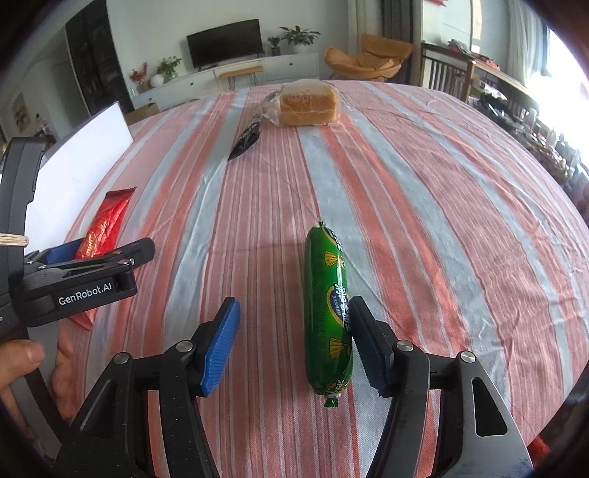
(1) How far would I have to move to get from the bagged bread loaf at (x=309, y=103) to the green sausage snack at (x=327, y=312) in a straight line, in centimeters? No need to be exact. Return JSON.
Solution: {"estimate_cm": 24}
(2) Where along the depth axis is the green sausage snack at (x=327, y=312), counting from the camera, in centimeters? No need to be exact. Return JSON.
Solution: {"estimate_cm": 10}
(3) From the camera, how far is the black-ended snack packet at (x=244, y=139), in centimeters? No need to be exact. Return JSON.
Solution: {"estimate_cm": 22}
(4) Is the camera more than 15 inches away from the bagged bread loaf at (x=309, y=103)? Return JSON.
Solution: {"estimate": false}
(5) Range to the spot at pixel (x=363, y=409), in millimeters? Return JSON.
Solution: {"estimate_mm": 81}
